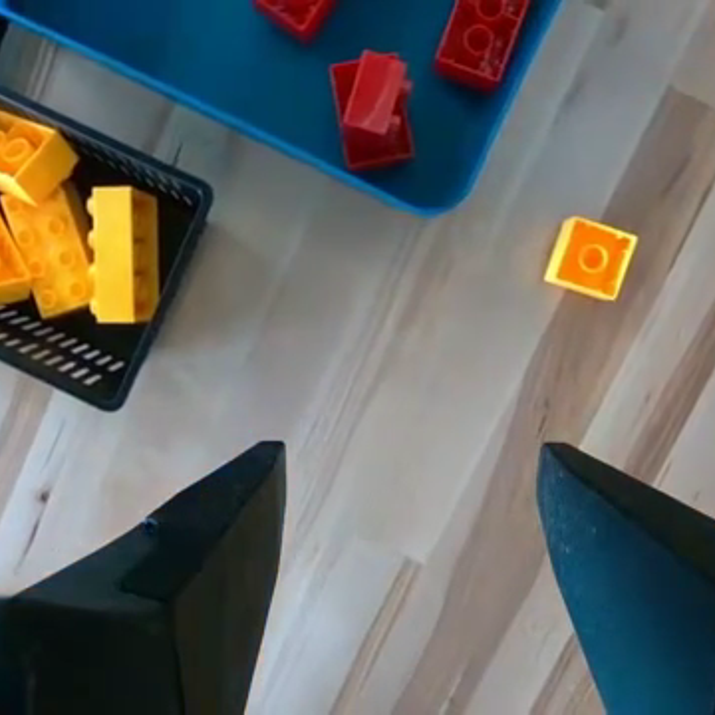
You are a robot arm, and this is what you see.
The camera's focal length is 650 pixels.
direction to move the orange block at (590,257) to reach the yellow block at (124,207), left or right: left
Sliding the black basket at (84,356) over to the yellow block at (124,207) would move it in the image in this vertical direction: up.
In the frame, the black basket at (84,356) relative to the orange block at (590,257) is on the left.
